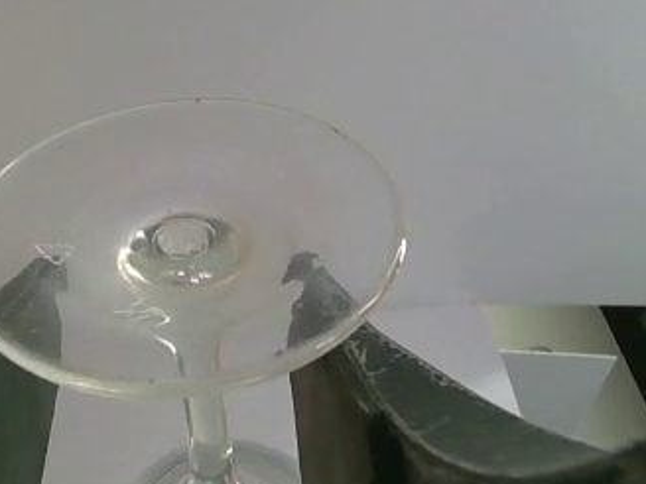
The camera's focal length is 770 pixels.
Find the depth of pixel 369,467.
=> I'd say 83 millimetres.
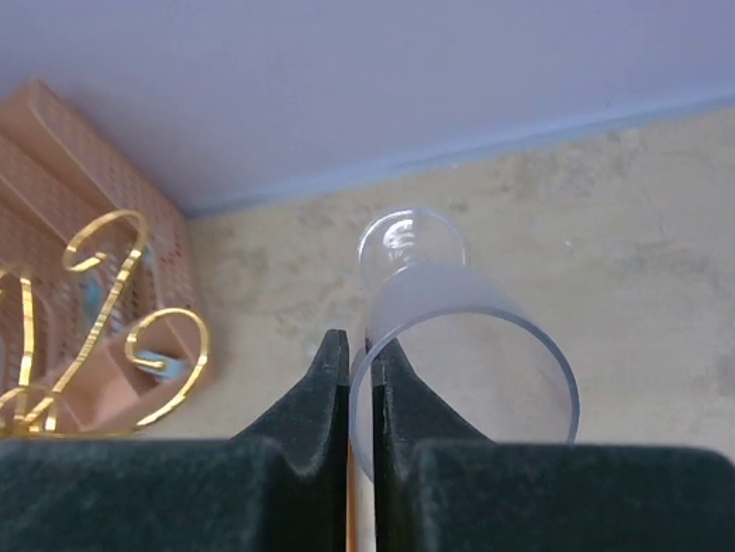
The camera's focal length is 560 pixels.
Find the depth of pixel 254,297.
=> I'd say 704 millimetres.
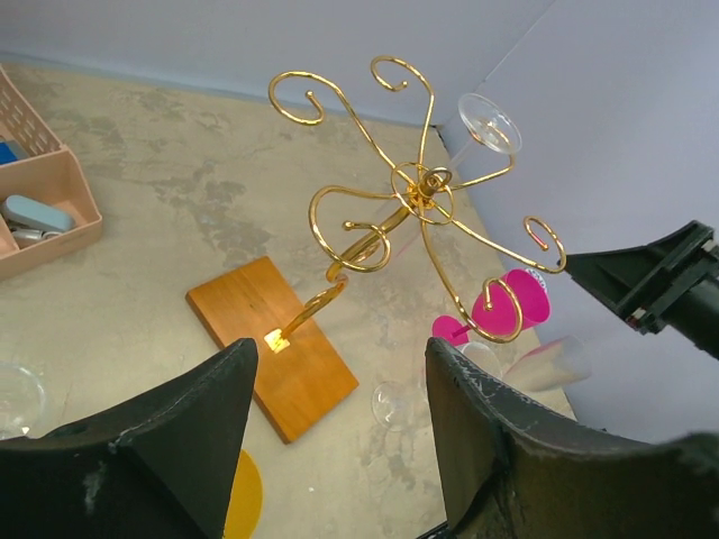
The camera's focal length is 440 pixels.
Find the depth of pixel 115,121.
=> I'd say 589 millimetres.
